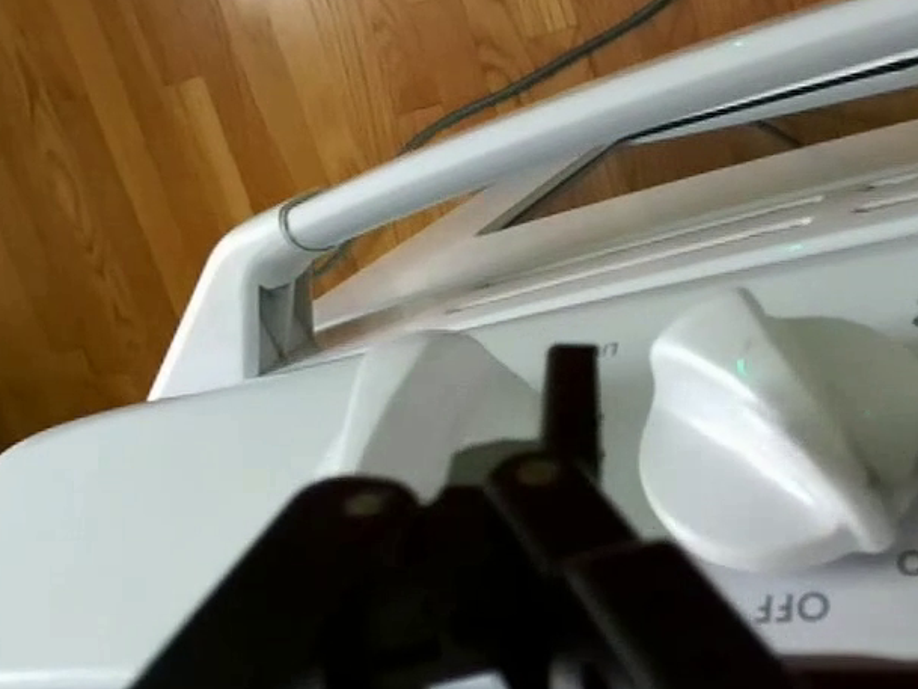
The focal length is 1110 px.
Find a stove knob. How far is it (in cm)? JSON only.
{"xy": [793, 413], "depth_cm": 17.1}
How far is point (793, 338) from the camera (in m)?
0.183
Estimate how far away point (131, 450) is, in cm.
29.1
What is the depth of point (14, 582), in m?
0.268
